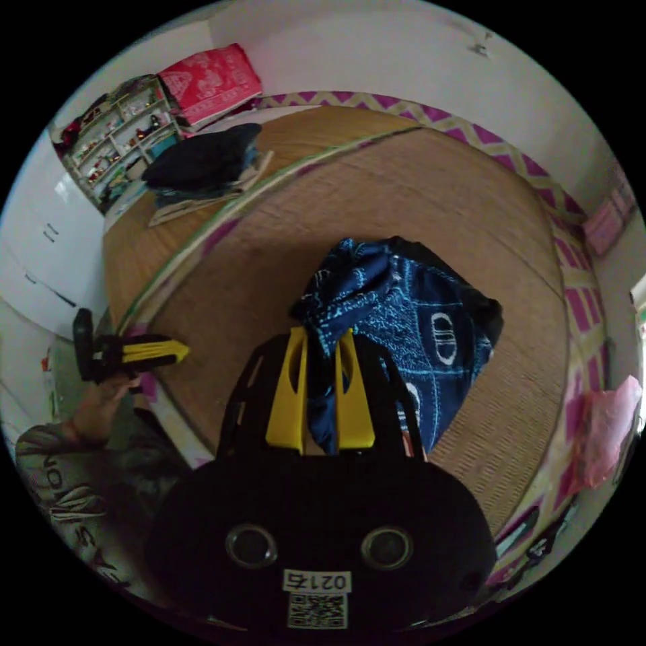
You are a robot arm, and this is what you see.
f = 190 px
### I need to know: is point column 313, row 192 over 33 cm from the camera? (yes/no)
yes

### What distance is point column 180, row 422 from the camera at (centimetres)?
It's about 28 cm away.

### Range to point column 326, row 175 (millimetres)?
About 486 mm from the camera.

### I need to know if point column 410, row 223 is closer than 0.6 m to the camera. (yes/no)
yes

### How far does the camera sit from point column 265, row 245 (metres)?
It's 0.39 m away.

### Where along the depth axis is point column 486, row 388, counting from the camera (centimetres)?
I'd say 26 cm.

